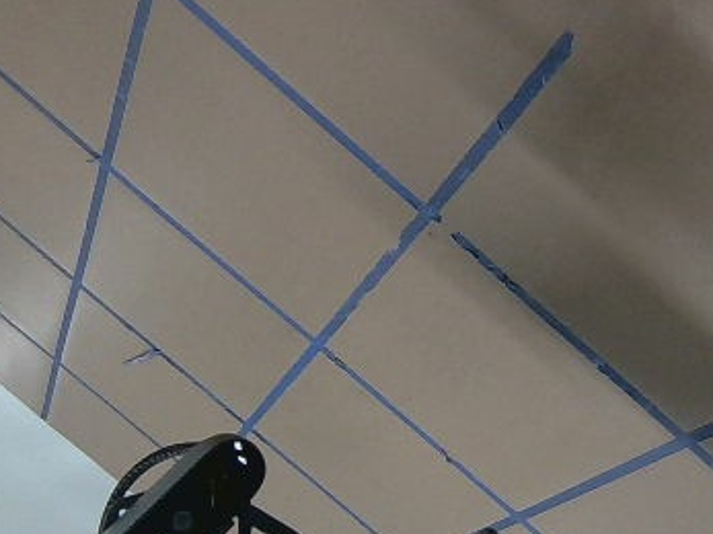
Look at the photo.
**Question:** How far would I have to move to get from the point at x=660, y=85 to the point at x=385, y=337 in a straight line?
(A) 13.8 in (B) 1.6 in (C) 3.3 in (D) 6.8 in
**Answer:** A

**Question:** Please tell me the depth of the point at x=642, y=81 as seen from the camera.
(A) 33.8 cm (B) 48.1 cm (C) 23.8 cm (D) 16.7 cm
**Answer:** B

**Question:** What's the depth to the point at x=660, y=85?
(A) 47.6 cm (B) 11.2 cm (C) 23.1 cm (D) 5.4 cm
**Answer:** A

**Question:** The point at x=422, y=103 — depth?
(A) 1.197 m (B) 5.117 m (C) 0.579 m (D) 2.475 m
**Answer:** C

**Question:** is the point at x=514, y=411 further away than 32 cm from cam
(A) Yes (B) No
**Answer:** A

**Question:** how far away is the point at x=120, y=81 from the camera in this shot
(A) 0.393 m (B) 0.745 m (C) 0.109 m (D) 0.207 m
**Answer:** B

